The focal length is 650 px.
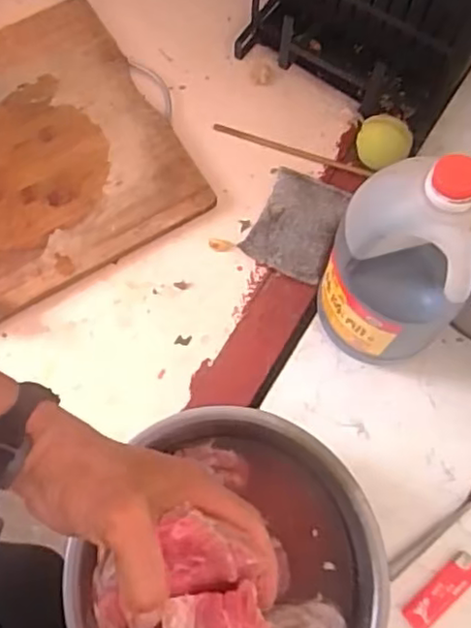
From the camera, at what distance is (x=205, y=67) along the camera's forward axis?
788 millimetres

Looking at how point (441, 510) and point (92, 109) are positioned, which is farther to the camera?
point (92, 109)

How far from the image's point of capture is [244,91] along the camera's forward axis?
776mm

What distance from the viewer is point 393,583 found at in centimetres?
61.4

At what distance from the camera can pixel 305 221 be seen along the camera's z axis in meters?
0.706

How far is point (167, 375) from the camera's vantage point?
2.218 feet

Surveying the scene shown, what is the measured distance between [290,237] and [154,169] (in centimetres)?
17.8

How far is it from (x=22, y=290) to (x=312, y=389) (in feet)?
1.051

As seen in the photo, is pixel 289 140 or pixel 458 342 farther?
pixel 289 140

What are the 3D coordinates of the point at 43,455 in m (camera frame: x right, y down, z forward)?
(-0.110, 0.076, 0.379)

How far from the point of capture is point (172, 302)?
2.295ft

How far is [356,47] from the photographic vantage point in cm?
76.7

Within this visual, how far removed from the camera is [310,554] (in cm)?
58.8

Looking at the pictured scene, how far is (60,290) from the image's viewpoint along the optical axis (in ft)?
2.288

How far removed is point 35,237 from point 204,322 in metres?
0.212

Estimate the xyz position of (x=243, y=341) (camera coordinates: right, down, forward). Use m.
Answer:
(0.007, 0.023, 0.685)

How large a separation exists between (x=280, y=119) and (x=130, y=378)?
13.84 inches

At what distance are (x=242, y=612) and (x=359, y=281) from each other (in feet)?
0.823

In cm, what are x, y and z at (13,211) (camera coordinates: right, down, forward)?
(-25.4, -12.0, 71.8)

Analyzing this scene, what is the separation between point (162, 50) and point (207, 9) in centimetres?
9.7
